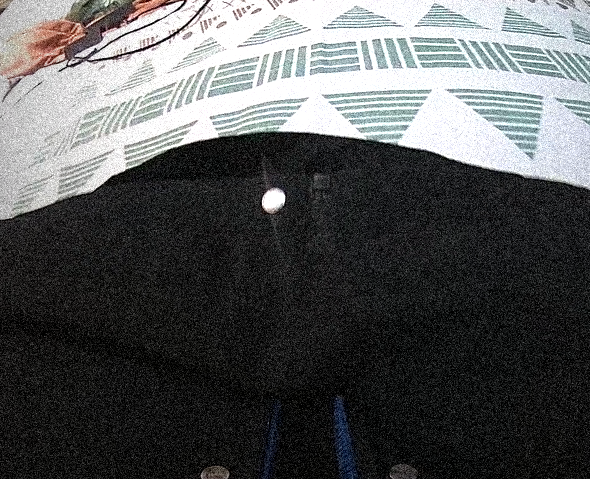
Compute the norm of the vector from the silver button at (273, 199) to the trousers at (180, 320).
about 62 millimeters
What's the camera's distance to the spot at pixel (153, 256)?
about 144 millimeters
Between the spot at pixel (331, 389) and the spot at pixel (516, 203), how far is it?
about 110 millimeters
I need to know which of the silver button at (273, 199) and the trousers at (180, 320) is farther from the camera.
the silver button
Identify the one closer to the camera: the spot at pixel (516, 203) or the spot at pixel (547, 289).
the spot at pixel (547, 289)
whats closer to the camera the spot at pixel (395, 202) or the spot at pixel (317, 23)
the spot at pixel (395, 202)
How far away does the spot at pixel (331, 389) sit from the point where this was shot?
about 109 millimeters
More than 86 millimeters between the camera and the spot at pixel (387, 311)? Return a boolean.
true
